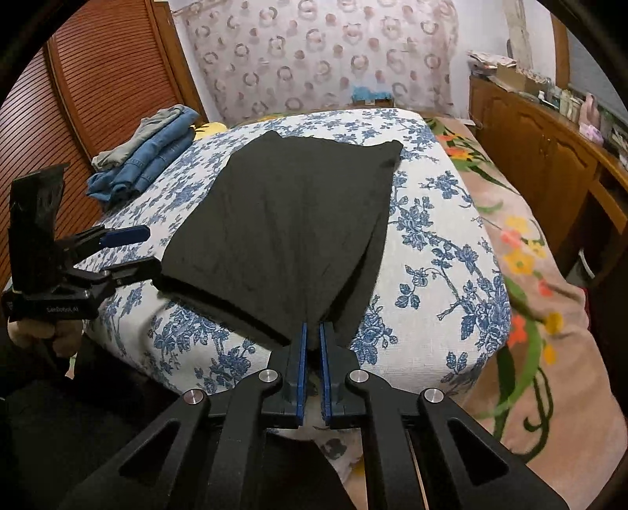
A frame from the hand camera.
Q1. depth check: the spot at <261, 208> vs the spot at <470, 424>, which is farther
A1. The spot at <261, 208>.

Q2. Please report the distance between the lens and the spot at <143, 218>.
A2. 0.30 metres.

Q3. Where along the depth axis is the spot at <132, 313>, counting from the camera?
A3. 0.18 metres.

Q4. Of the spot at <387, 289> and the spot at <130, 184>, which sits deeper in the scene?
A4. The spot at <130, 184>.

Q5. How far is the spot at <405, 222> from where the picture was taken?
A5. 0.19 metres.

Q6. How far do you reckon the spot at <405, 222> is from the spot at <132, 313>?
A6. 0.26 metres.

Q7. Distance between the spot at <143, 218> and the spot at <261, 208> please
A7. 0.22 metres.

